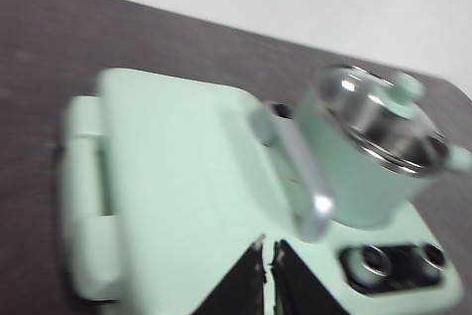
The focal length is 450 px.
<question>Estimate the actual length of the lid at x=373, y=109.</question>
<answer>14.9 cm</answer>
